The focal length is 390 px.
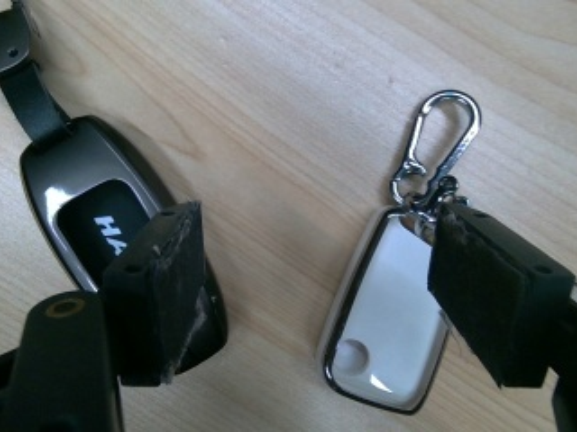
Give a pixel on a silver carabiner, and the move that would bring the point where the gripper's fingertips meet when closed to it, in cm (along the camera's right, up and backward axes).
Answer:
(437, 135), offset (4.7, 3.6, -3.4)

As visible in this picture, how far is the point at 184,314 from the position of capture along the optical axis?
0.271 ft

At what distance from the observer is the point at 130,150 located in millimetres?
124

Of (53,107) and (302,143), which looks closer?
(53,107)

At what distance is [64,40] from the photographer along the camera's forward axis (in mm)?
134

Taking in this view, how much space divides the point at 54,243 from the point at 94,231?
0.012 meters

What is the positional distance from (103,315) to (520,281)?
7.0 centimetres

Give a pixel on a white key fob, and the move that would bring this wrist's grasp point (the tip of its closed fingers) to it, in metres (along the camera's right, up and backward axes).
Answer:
(386, 306), offset (0.026, -0.025, -0.023)

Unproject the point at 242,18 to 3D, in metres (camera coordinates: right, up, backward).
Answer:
(-0.016, 0.070, -0.139)

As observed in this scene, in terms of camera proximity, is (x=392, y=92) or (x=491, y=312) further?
(x=392, y=92)

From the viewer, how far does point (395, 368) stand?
0.445ft

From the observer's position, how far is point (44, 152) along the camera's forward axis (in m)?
0.119

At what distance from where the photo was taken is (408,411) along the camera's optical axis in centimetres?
13.6

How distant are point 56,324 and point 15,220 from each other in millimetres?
97

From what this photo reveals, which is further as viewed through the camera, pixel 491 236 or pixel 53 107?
pixel 53 107

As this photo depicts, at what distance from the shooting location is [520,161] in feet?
0.489

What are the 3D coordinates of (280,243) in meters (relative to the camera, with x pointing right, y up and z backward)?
(-0.003, -0.010, -0.143)

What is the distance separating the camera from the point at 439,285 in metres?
0.094

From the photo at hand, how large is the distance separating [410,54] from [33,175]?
13.4 centimetres
